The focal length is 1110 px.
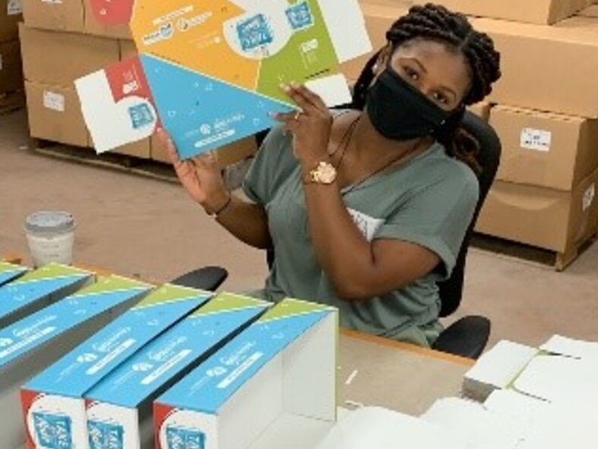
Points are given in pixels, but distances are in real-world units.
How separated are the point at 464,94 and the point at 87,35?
2.97m

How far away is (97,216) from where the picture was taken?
4.26 meters

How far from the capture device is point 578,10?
12.6 ft

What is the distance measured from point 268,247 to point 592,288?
1893 millimetres

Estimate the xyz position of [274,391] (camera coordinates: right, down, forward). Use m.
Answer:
(-0.02, 0.18, 1.17)

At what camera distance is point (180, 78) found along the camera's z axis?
157cm

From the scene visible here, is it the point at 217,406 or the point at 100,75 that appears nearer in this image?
the point at 217,406

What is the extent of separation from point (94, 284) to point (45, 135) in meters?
3.61

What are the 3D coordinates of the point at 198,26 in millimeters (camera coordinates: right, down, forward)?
(-138, -274, 1544)

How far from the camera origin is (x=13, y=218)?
4239 millimetres

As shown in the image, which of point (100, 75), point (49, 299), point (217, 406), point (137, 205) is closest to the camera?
point (217, 406)

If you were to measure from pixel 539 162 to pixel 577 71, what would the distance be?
1.11 ft

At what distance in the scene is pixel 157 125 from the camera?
1.61 metres

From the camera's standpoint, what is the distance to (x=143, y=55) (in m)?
1.55

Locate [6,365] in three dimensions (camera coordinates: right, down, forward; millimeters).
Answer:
(-296, 143, 1133)

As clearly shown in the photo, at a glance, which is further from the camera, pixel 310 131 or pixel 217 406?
pixel 310 131

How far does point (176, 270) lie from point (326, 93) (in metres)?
2.24

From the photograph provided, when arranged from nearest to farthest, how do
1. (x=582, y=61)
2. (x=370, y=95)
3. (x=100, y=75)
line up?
(x=100, y=75) < (x=370, y=95) < (x=582, y=61)

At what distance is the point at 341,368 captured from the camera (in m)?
1.74

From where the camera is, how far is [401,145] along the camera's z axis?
1.97m

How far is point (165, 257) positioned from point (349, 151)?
6.48 ft

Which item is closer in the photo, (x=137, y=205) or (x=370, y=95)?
(x=370, y=95)

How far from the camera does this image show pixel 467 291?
12.1ft
